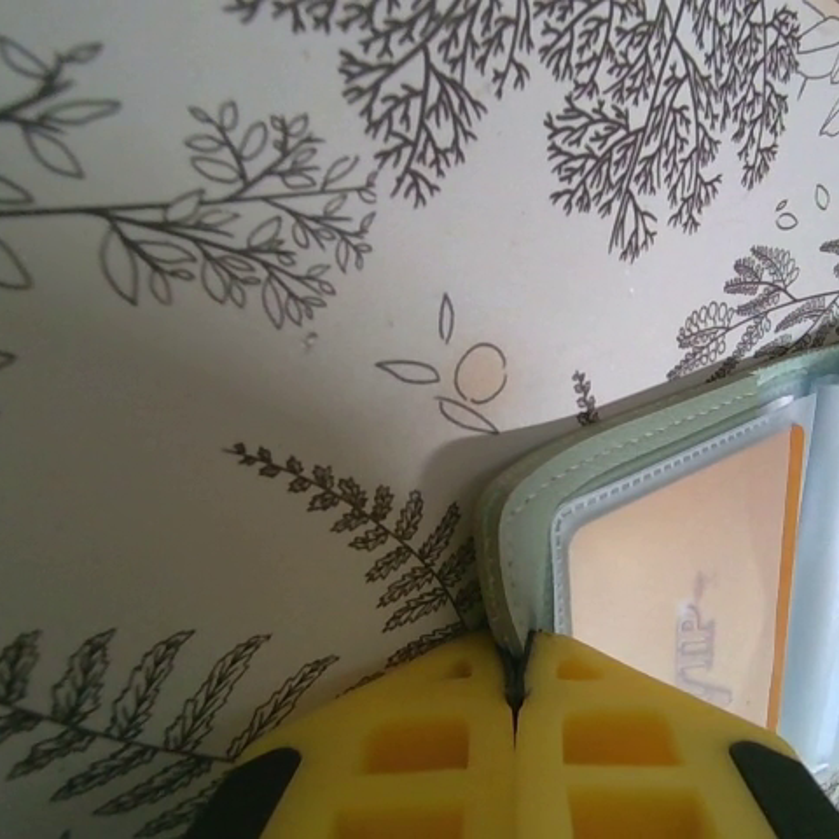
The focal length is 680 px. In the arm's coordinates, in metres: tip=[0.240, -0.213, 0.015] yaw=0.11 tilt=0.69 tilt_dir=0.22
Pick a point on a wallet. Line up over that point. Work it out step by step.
Wallet: at (733, 533)
Going straight down, the gripper lands at: (498, 657)
Error right in the image ≈ 0.044 m
Error up in the image ≈ 0.006 m
Image right, in the arm's axes = (cos(yaw), sin(yaw)) = (cos(0.11), sin(0.11)) = (0.994, 0.110)
Image up, in the arm's axes = (-sin(yaw), cos(yaw)) = (-0.110, 0.994)
Move = error right × image right + error up × image up = 0.044 × (0.994, 0.110) + 0.006 × (-0.110, 0.994) = (0.043, 0.011) m
Target = tip + move = (0.240, -0.213) + (0.043, 0.011) = (0.283, -0.202) m
Distance to move = √(0.043² + 0.011²) = 0.044 m
Lined up before the move (within 0.02 m)? 0.044 ≥ 0.02, so no
